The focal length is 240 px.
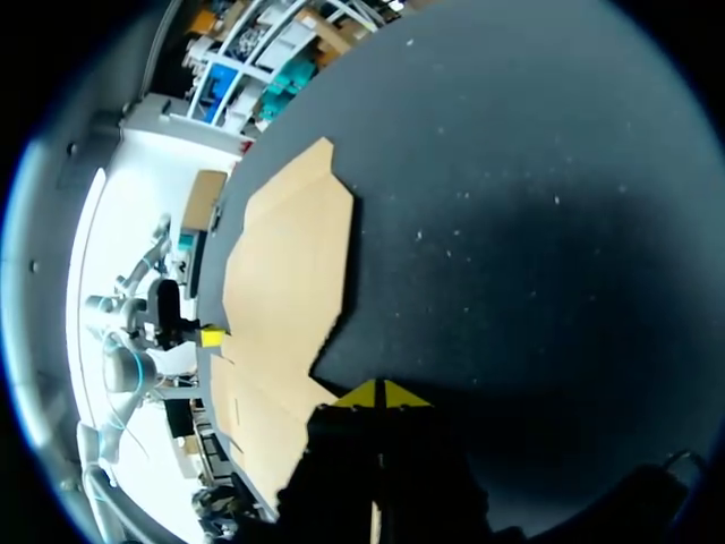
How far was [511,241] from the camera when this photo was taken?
7.3 cm

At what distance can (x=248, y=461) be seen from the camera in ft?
0.74

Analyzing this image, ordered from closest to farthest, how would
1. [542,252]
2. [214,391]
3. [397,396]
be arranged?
[542,252]
[397,396]
[214,391]

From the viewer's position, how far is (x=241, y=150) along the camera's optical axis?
2.54m

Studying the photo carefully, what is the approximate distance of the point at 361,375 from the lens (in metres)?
0.11

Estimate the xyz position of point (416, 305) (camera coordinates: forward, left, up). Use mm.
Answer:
(97, -15, -6)

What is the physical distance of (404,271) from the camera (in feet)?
0.34

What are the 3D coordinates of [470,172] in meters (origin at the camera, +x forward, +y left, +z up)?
(0.086, -0.038, 0.050)

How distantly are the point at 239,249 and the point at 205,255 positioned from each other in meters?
0.45

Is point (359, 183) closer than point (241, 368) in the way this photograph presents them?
Yes

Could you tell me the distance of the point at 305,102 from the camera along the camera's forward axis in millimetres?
241

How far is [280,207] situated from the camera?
20.1 cm

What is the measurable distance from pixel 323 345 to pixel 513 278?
0.345 ft

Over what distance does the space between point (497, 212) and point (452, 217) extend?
0.76 inches

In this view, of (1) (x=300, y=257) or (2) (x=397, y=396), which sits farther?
(1) (x=300, y=257)

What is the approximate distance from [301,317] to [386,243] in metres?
0.08

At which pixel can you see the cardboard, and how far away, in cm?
[283,272], 17.4 cm

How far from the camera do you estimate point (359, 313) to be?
0.12 meters
